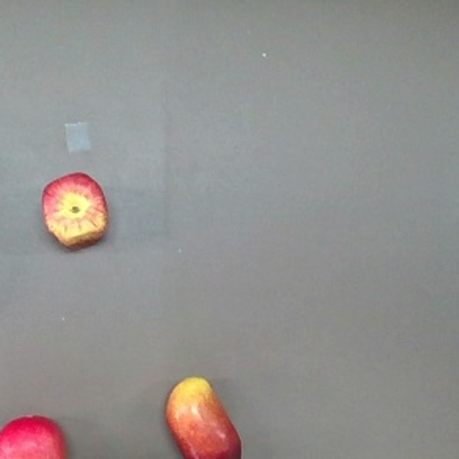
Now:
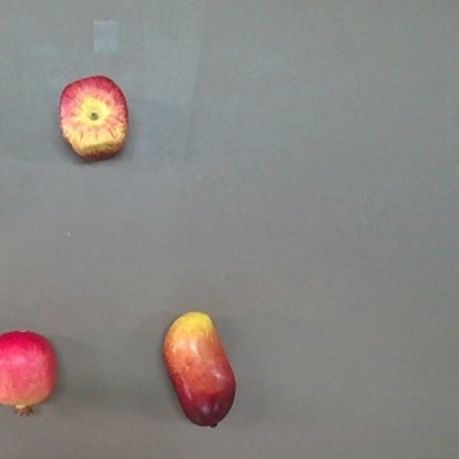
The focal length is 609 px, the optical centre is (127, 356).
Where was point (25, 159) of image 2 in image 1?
[15, 254]
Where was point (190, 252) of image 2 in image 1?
[180, 322]
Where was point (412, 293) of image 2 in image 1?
[395, 334]
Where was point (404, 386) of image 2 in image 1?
[403, 423]
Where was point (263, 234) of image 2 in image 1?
[247, 296]
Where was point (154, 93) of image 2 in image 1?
[127, 181]
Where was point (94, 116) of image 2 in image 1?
[75, 209]
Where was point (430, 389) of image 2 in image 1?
[427, 423]
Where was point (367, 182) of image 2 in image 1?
[336, 237]
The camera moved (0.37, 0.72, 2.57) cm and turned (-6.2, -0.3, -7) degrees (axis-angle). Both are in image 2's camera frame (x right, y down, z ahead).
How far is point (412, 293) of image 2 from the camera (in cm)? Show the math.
Match in image 1: (395, 334)
Lens distortion: small
With the camera's turn undone = (395, 334) rotated by (6.2, 0.3, 7) degrees = (405, 301)
Disparity in y = 301 - 293 = 8 px, too small to triangulate
Estimated depth ≈ 65.2 cm
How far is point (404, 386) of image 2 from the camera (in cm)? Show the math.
Match in image 1: (403, 423)
Lens distortion: small
With the camera's turn undone = (403, 423) rotated by (6.2, 0.3, 7) degrees = (398, 390)
Disparity in x = 398 - 404 = -6 px, too small to triangulate
Estimated depth ≈ 67.8 cm
